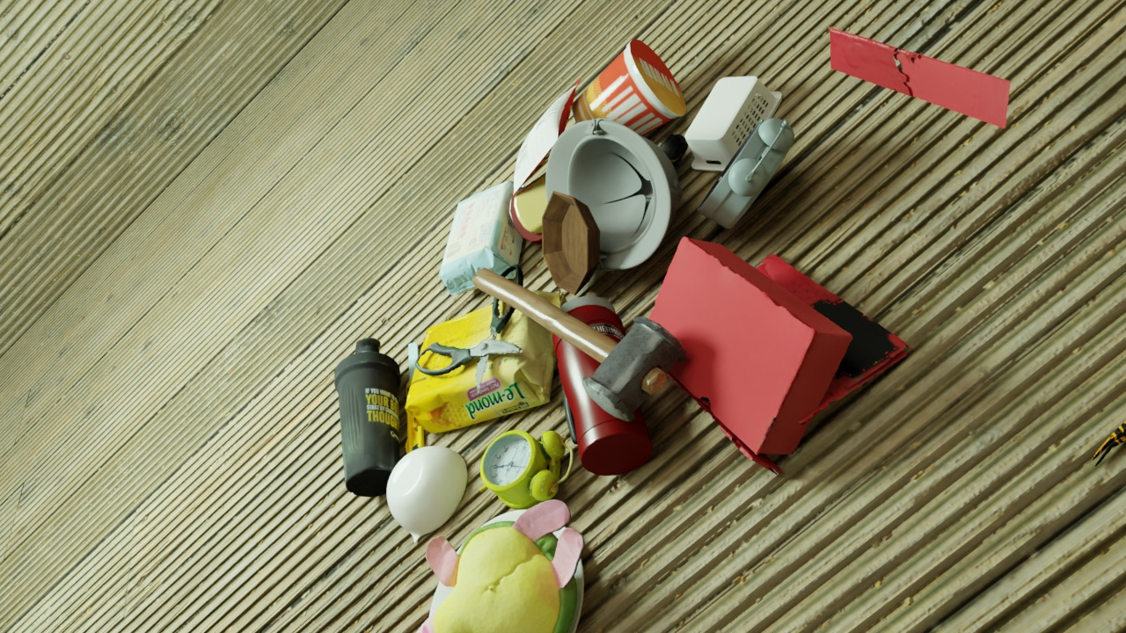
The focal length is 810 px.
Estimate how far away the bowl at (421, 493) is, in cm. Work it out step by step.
Edges: (393, 518), (461, 456)
Real size: about 11.6 cm
Apparent size = sqrt((461 - 393)^2 + (518 - 456)^2) = 92 px
Distance = focal length * real size / apparent size = 810 * 11.6 / 92 = 102.1 cm
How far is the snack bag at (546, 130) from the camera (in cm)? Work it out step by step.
Edges: (568, 90), (517, 192)
Real size: about 16.3 cm
Apparent size = sqrt((568 - 517)^2 + (192 - 90)^2) = 114 px
Distance = focal length * real size / apparent size = 810 * 16.3 / 114 = 115.8 cm
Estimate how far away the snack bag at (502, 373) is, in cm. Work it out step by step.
Edges: (414, 368), (555, 368)
Real size: about 18.5 cm
Apparent size = 555 - 414 = 141 px
Distance = focal length * real size / apparent size = 810 * 18.5 / 141 = 106.3 cm
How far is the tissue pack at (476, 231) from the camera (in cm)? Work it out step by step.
Edges: (510, 182), (451, 294)
Real size: about 19.2 cm
Apparent size = sqrt((510 - 451)^2 + (294 - 182)^2) = 127 px
Distance = focal length * real size / apparent size = 810 * 19.2 / 127 = 122.5 cm
